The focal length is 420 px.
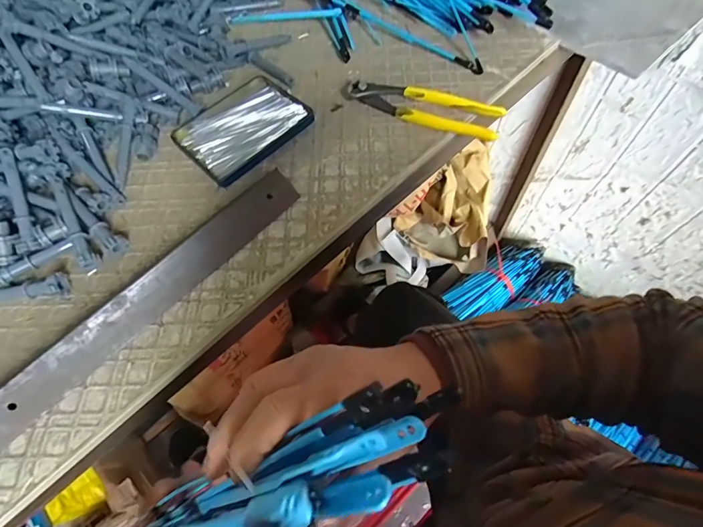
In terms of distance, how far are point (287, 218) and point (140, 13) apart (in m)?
0.317

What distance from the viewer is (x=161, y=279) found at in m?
0.351

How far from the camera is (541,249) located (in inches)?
40.29

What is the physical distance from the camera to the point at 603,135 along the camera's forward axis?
73.7 centimetres

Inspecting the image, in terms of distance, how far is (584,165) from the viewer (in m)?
0.798

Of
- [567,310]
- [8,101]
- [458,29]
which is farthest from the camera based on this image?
[458,29]

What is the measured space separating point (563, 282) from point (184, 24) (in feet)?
2.902

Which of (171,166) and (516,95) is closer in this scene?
(171,166)

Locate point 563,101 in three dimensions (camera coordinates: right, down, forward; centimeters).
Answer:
(36.9, -28.2, 72.6)

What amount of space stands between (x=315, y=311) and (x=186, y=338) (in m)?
0.698

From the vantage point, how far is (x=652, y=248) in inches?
31.54

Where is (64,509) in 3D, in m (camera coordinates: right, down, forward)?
(-0.540, 0.462, 0.785)

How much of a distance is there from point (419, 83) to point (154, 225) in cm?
32.3

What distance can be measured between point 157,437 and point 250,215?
0.895m

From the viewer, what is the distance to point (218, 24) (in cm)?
50.8

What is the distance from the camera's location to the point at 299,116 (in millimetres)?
444

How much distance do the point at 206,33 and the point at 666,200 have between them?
2.528 ft

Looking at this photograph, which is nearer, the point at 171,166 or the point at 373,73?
the point at 171,166

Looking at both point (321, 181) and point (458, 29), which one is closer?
point (321, 181)

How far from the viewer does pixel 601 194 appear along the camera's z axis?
2.663 ft

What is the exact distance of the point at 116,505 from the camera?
2.506 feet

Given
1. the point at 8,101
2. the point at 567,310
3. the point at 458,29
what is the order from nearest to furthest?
the point at 567,310, the point at 8,101, the point at 458,29

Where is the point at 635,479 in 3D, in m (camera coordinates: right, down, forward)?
(0.153, 0.117, 0.225)
